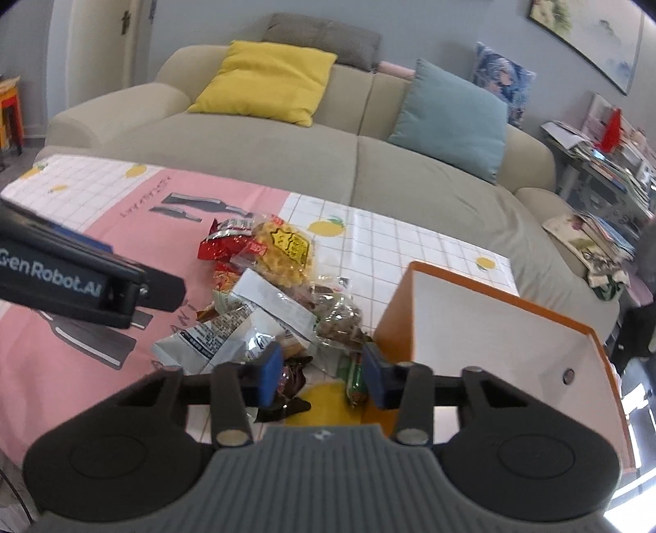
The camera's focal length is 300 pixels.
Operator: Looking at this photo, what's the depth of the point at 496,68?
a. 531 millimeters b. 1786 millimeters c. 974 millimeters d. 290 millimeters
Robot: c. 974 millimeters
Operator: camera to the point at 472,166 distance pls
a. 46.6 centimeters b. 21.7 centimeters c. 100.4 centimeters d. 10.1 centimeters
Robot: c. 100.4 centimeters
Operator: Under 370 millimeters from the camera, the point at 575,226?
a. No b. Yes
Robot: a. No
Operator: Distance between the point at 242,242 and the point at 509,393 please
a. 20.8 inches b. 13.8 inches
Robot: b. 13.8 inches
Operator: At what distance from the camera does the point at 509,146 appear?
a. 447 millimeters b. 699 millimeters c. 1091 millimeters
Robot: c. 1091 millimeters
